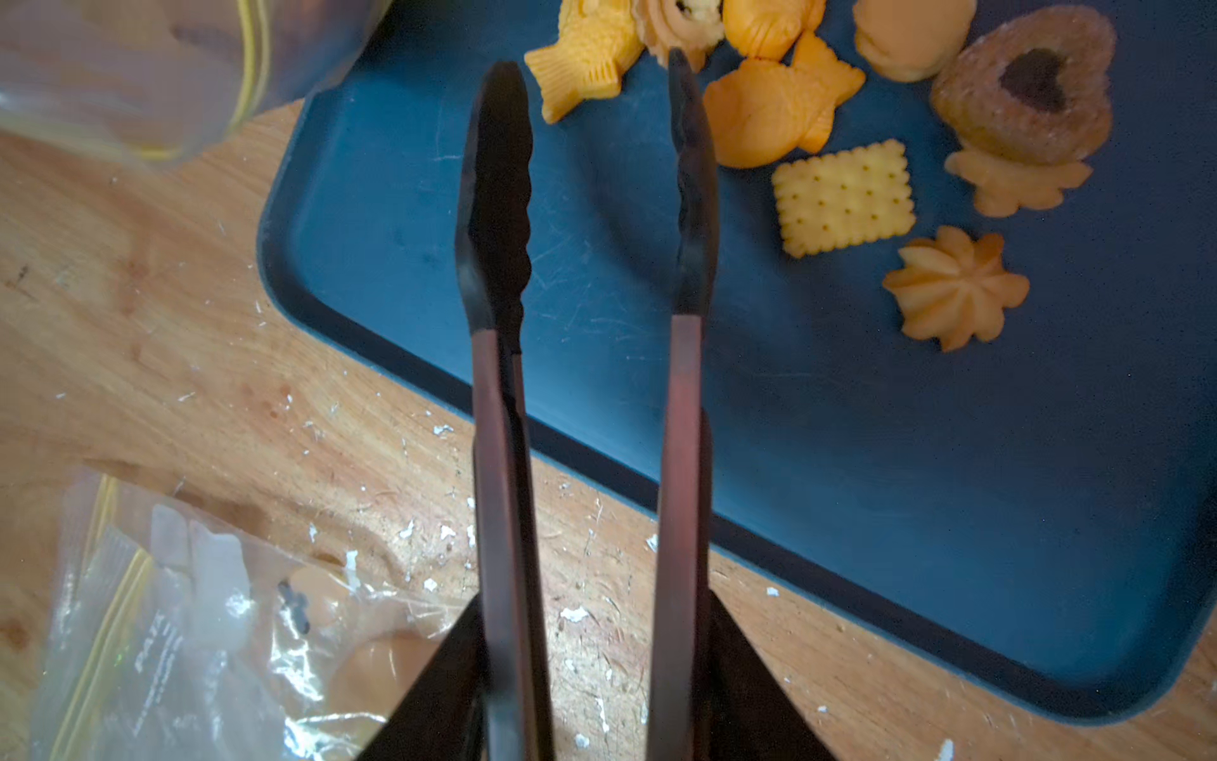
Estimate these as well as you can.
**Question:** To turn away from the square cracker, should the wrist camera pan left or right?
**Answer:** left

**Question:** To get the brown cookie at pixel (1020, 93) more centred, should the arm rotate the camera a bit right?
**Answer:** yes

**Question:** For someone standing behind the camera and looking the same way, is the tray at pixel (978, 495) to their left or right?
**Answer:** right

